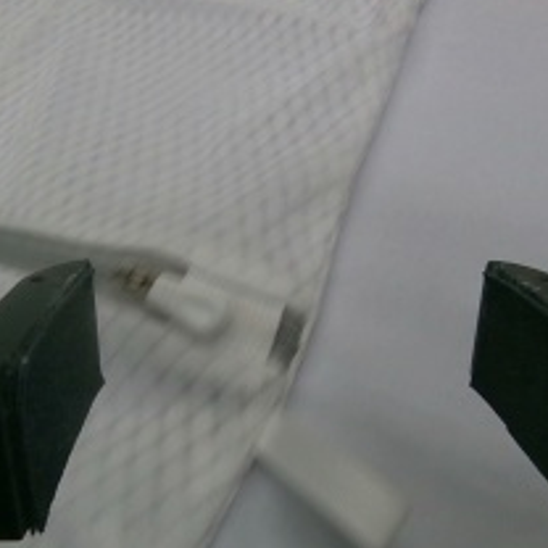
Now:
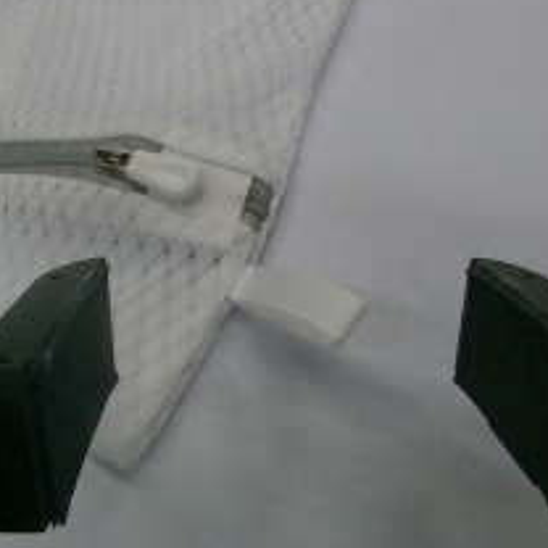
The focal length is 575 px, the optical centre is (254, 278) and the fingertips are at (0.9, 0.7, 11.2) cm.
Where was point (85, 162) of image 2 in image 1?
[104, 274]
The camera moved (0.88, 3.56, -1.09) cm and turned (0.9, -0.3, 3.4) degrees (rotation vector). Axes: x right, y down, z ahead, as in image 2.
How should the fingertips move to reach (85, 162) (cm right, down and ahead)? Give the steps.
Same point in image 1: (104, 274)
Lens distortion: small
Corrected for the turn = (104, 274) rotated by (-0.9, 0.3, -3.4) degrees = (107, 292)
Parallax in y = 292 - 162 = 130 px
Pixels from centre = 292 - 278 = 14 px
Depth = (focal length * move down - pixels from centre * move ahead) / parallax = (575 * 3.56 - 14 * (-1.09)) / 130 = (2047 - (-15.26)) / 130 = 2062.26 / 130 = 15.9 cm
Right of the camera = (x - centre x) * depth / focal length = (85 - 254) * 15.9 / 575 = -4.7 cm
Down from the camera = (y - centre y) * depth / focal length = (162 - 278) * 15.9 / 575 = -3.2 cm
Offset = (right, down, depth) - fingertips = (-4.7, -3.2, 15.9) - (0.9, 0.7, 11.2) = (-5.6, -3.9, 4.7) cm
Between the fingers? no
